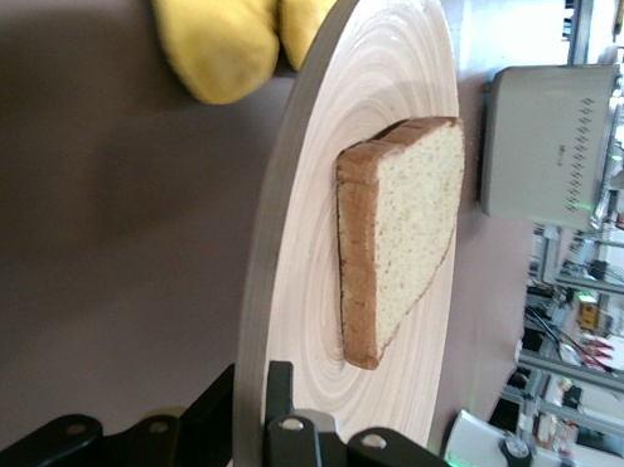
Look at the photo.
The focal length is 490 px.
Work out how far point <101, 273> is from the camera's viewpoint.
25.0 cm
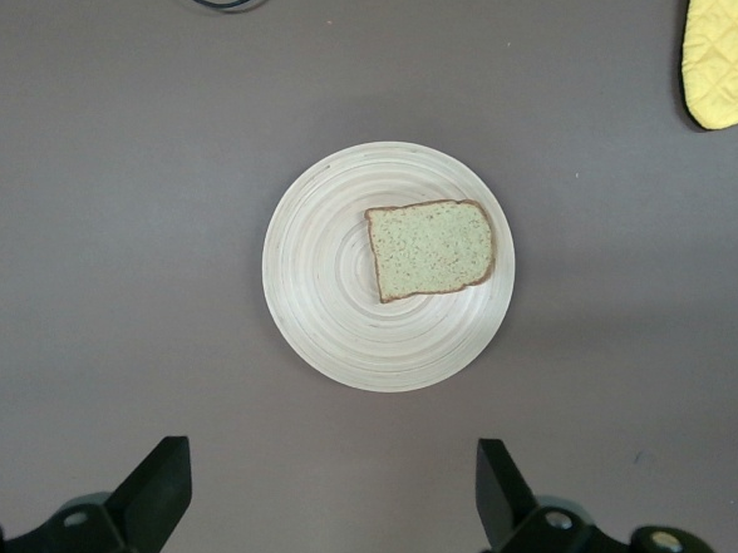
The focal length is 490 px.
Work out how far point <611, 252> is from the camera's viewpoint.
61.4 cm
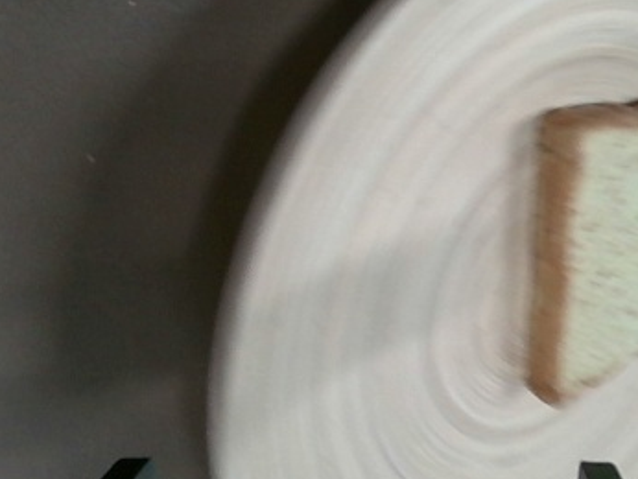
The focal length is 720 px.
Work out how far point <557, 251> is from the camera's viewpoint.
25.3 cm
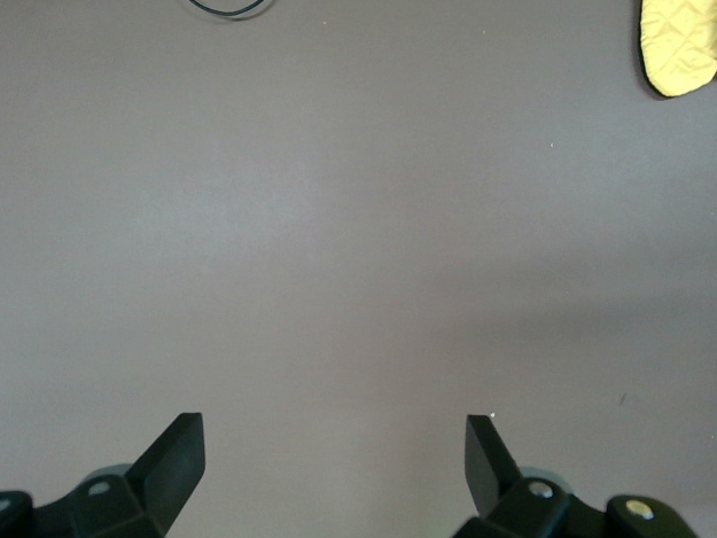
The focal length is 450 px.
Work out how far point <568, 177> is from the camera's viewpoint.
61.3 cm
